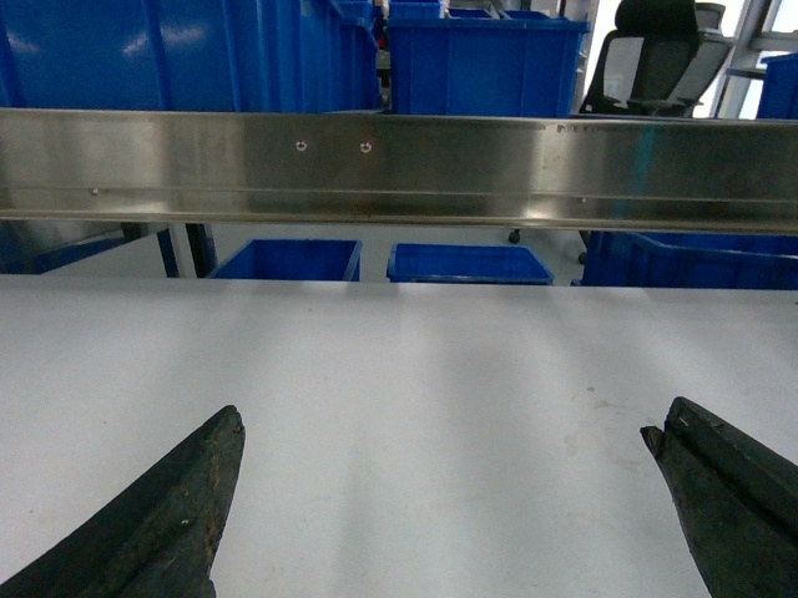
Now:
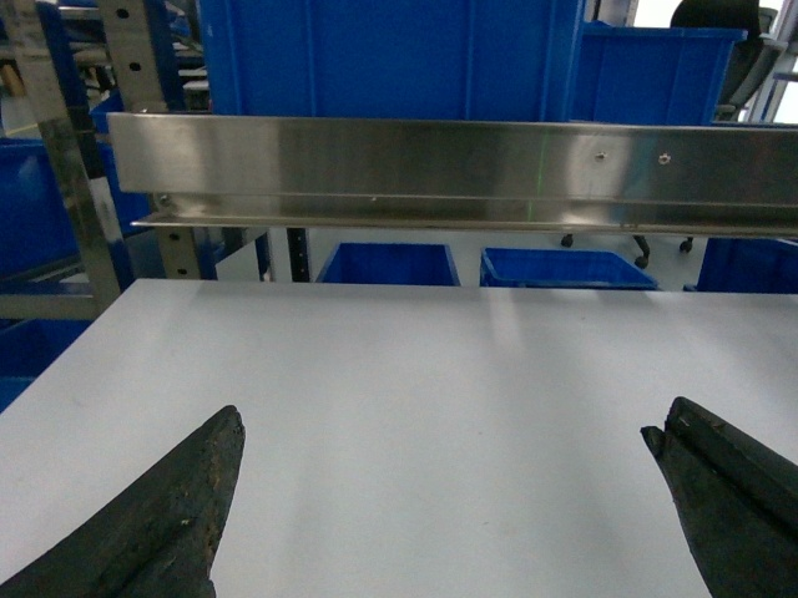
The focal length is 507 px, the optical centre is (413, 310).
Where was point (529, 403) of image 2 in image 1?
[190, 390]
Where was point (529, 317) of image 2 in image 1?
[262, 307]
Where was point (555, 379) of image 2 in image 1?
[236, 368]
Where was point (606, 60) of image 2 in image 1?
[454, 52]
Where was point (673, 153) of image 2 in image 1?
[372, 141]
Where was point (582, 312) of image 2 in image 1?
[321, 302]
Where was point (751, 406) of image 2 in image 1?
[415, 395]
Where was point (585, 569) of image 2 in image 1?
hidden
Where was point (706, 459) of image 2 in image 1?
on the gripper
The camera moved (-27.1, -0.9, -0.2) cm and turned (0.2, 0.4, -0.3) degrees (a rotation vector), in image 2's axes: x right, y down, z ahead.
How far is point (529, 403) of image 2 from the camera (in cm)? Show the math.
In image 1: (190, 390)
Lens distortion: small
Without the rotation = (190, 390) rotated by (-0.2, -0.4, 0.3) degrees = (185, 391)
Shift in x = 185 - 529 = -344 px
Pixels from centre = 185 - 413 = -228 px
Depth = (focal length * move right - pixels from centre * move ahead) / shift = (507 * (-27.1) - (-228) * (-0.2)) / (-344) = (-13739.7 - 45.6) / (-344) = -13785.3 / (-344) = 40.1 cm
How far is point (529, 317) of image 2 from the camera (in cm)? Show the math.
In image 1: (262, 307)
Lens distortion: small
Without the rotation = (262, 307) rotated by (-0.2, -0.4, 0.3) degrees = (258, 308)
Shift in x = 258 - 529 = -271 px
Pixels from centre = 258 - 413 = -155 px
Depth = (focal length * move right - pixels from centre * move ahead) / shift = (507 * (-27.1) - (-155) * (-0.2)) / (-271) = (-13739.7 - 31) / (-271) = -13770.7 / (-271) = 50.8 cm
